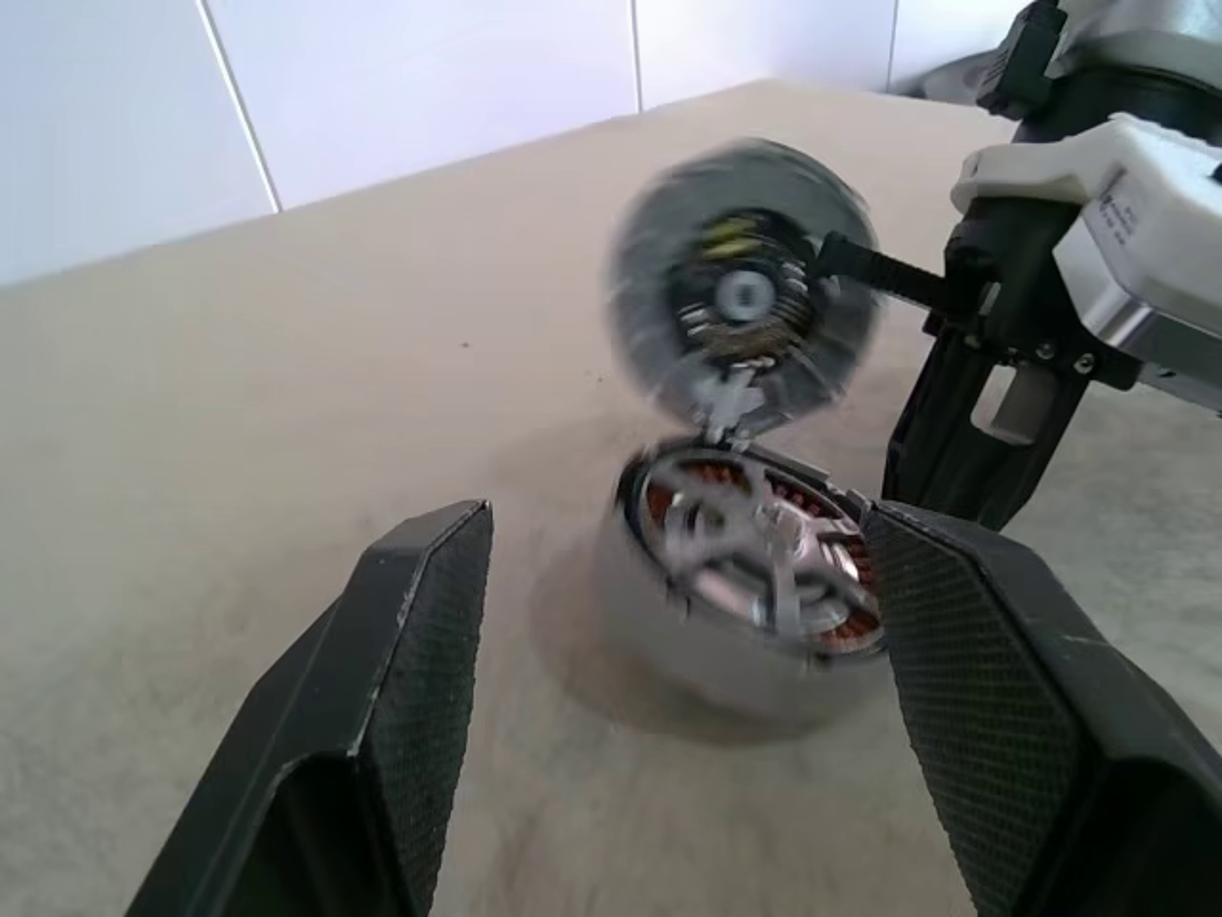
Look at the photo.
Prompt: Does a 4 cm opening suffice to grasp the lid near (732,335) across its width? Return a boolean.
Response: False

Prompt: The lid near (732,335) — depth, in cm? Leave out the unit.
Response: 20.7

